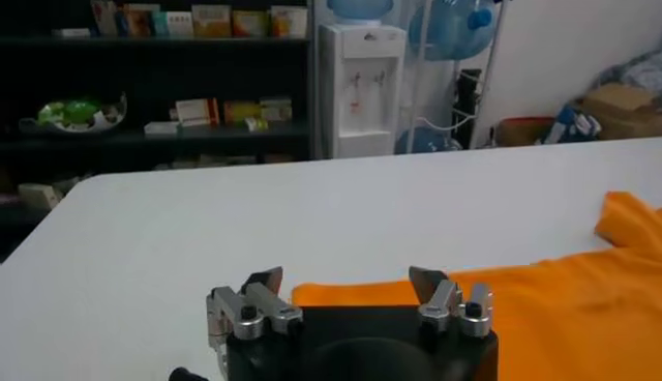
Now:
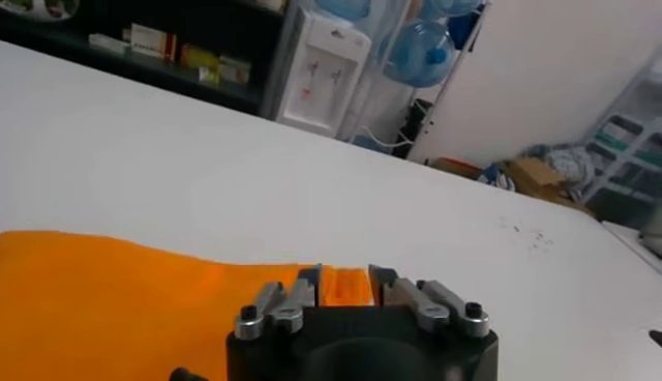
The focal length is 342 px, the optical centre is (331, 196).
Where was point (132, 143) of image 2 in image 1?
[290, 236]
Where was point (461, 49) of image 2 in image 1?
[502, 1]
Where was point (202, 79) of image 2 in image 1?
[252, 129]
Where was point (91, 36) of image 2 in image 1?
[146, 127]
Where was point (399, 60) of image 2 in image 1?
[435, 38]
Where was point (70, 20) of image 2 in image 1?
[124, 120]
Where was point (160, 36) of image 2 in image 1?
[202, 104]
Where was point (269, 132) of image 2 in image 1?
[393, 167]
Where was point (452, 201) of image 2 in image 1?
[622, 173]
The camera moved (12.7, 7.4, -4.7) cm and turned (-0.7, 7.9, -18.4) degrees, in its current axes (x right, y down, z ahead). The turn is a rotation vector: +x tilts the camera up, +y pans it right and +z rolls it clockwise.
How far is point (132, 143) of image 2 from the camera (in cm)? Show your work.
Match in image 1: (290, 236)
Lens distortion: small
With the camera's turn undone = (290, 236) rotated by (0.7, -7.9, 18.4) degrees = (232, 210)
Parallax in x = 232 - 132 = 100 px
Pixels from centre = 232 - 331 = -99 px
Depth = (focal length · move right - pixels from centre · move ahead) / parallax = (342 · 12.7 - (-99) · (-4.7)) / 100 = (4343.4 - 465.3) / 100 = 3878.1 / 100 = 38.8 cm
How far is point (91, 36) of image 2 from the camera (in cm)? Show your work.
Match in image 1: (146, 127)
Lens distortion: small
With the camera's turn undone = (146, 127) rotated by (0.7, -7.9, 18.4) degrees = (116, 49)
Parallax in x = 116 - 91 = 25 px
Pixels from centre = 116 - 331 = -215 px
Depth = (focal length · move right - pixels from centre · move ahead) / parallax = (342 · 12.7 - (-215) · (-4.7)) / 25 = (4343.4 - 1010.5) / 25 = 3332.9 / 25 = 133.3 cm
